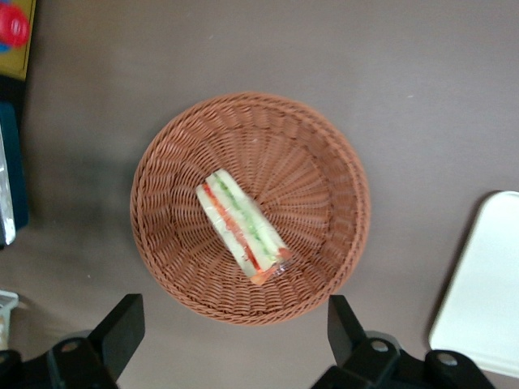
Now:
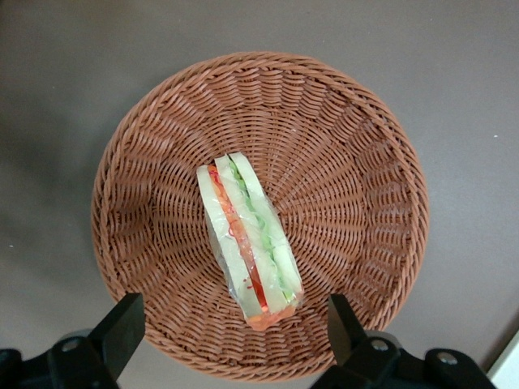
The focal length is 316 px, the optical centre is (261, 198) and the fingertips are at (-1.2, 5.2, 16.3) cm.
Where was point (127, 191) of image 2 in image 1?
[153, 218]
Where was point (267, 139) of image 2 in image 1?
[238, 153]
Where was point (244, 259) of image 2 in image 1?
[240, 243]
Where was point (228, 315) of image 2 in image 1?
[248, 283]
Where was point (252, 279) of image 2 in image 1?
[247, 254]
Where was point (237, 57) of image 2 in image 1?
[197, 107]
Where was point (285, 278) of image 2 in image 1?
[267, 248]
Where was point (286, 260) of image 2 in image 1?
[266, 237]
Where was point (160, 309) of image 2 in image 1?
[200, 290]
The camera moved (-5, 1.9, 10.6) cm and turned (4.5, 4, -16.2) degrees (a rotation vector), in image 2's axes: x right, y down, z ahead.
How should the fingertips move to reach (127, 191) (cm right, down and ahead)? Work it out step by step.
In image 1: (153, 218)
Lens distortion: small
Without the rotation = (153, 218) rotated by (-4.5, -4, 16.2) degrees = (123, 208)
Disparity in y = 208 − 191 = 17 px
Pixels from centre = 208 − 198 = 10 px
Depth = (focal length × move down − pixels from centre × move ahead) ÷ disparity = (316 × 1.9 − 10 × 10.6) ÷ 17 = (600.4 − 106) ÷ 17 = 494.4 ÷ 17 = 29.1 cm
Right of the camera = (x − centre x) × depth ÷ focal length = (127 − 261) × 29.1 ÷ 316 = -12.3 cm
Down from the camera = (y − centre y) × depth ÷ focal length = (191 − 198) × 29.1 ÷ 316 = -0.6 cm
Offset = (right, down, depth) − fingertips = (-12.3, -0.6, 29.1) − (-1.2, 5.2, 16.3) = (-11.1, -5.8, 12.8) cm
Between the fingers? no
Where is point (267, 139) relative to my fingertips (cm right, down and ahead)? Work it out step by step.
In image 1: (238, 153)
Lens distortion: small
Without the rotation = (238, 153) rotated by (-4.5, -4, 16.2) degrees = (226, 170)
Disparity in x = 226 − 267 = -41 px
Pixels from centre = 226 − 261 = -35 px
Depth = (focal length × move right − pixels from centre × move ahead) ÷ disparity = (316 × (-5) − (-35) × 10.6) ÷ (-41) = (-1580 − (-371)) ÷ (-41) = -1209 ÷ (-41) = 29.5 cm
Right of the camera = (x − centre x) × depth ÷ focal length = (267 − 261) × 29.5 ÷ 316 = 0.6 cm
Down from the camera = (y − centre y) × depth ÷ focal length = (139 − 198) × 29.5 ÷ 316 = -5.5 cm
Offset = (right, down, depth) − fingertips = (0.6, -5.5, 29.5) − (-1.2, 5.2, 16.3) = (1.8, -10.7, 13.2) cm
Between the fingers? no
